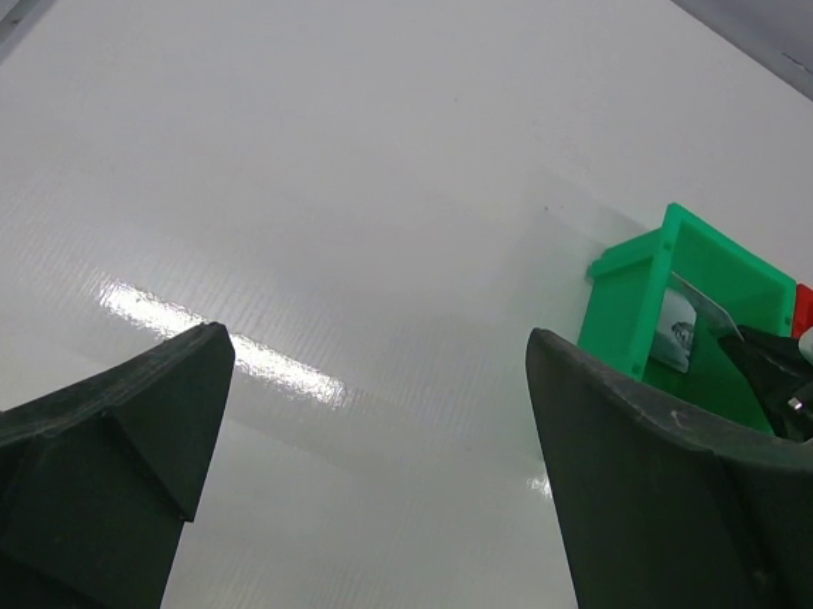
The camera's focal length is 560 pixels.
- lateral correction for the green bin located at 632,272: right
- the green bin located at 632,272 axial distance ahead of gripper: 164 mm
